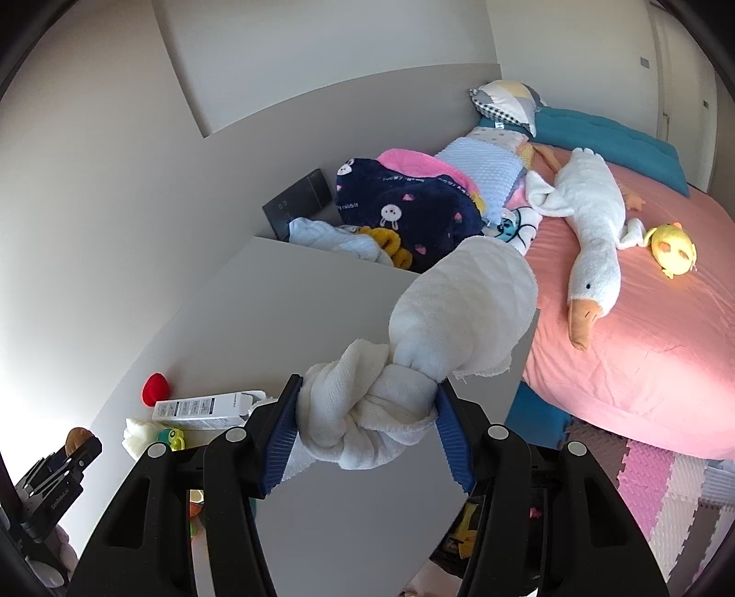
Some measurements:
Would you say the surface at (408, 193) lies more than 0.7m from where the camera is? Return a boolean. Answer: False
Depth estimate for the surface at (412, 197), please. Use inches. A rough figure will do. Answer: The surface at (412, 197) sits about 19in away.
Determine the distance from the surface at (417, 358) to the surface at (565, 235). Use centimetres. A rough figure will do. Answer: Best guess: 84cm.
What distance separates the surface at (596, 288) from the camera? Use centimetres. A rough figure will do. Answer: Roughly 46cm.
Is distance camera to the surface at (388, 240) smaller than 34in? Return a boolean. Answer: True
